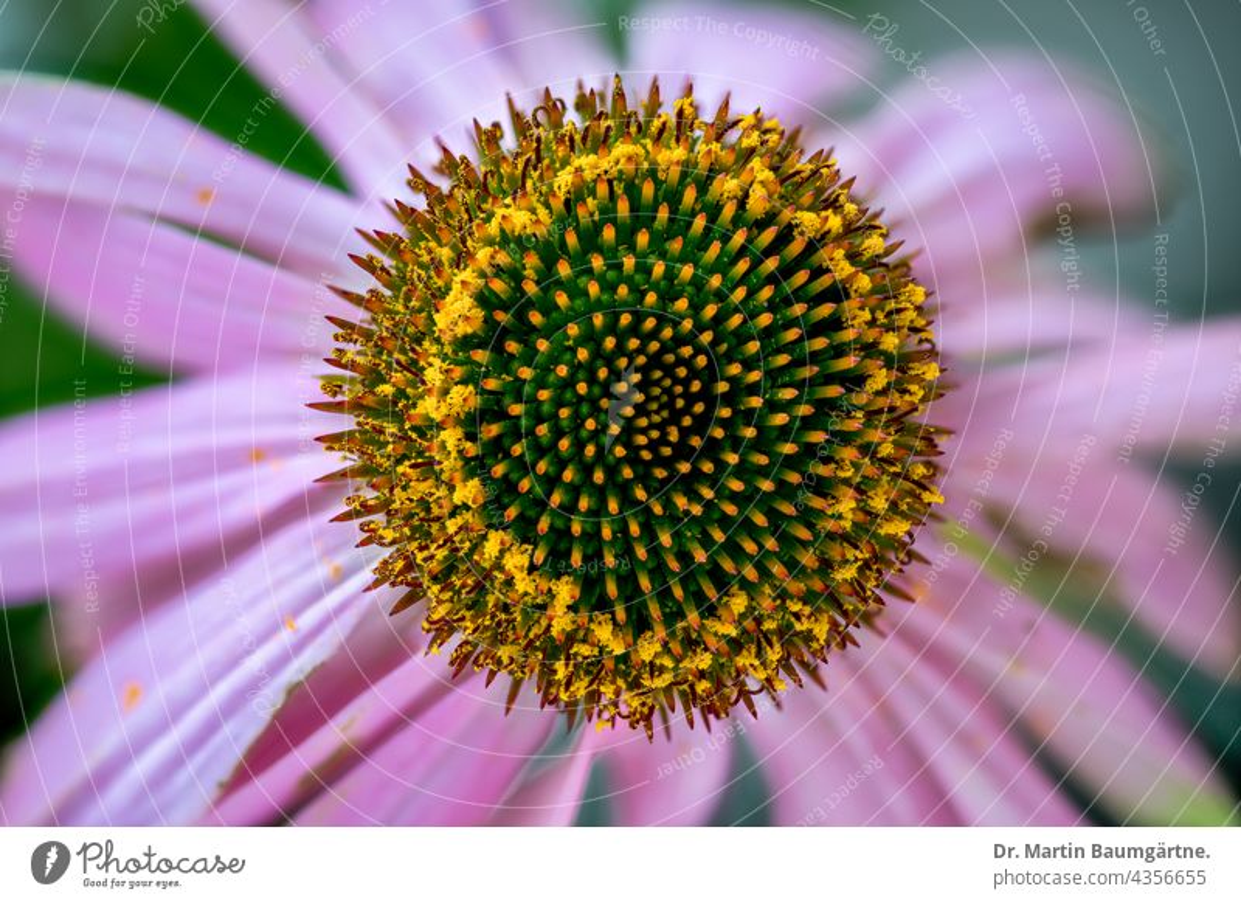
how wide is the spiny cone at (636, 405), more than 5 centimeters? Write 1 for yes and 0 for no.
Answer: 0
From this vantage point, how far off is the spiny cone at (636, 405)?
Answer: 6.4 centimeters
